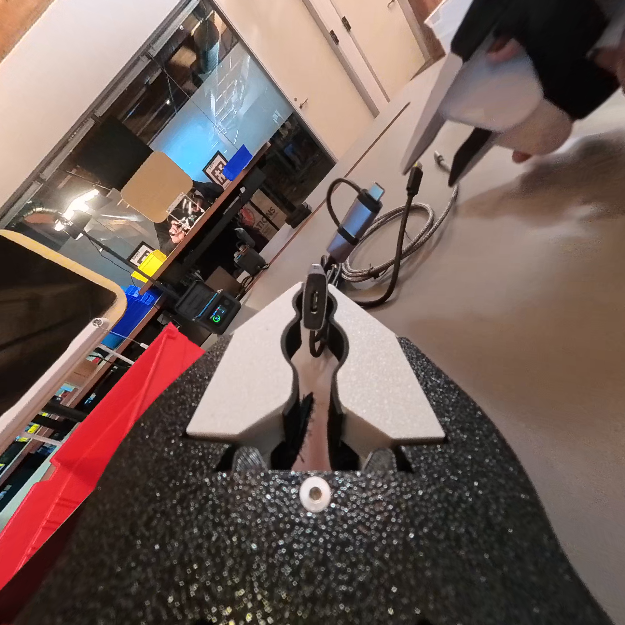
[request] Which object lies further away from the lens, the surface at 158,484 or the surface at 177,34?
[reply] The surface at 177,34
[request] What's the 3D distance the surface at 260,338 to the surface at 177,34? Round it. Say it as you would aloud.
[reply] Four hundred fifty-three centimetres
[request] the depth at the surface at 260,338? Round it. Say it as you would aloud.
[reply] Nine centimetres
[request] how far away is the surface at 196,1 from the surface at 467,255
Round it. Say it as you would aloud.
[reply] Four hundred sixty-four centimetres
[request] How much deeper does the surface at 196,1 sit in the image than the surface at 618,102? Round it. Say it as you would aloud.
[reply] Two hundred seventy-seven centimetres
[request] Looking at this photo, is the surface at 95,98 or the surface at 467,255 farther from where the picture was taken?
[reply] The surface at 95,98
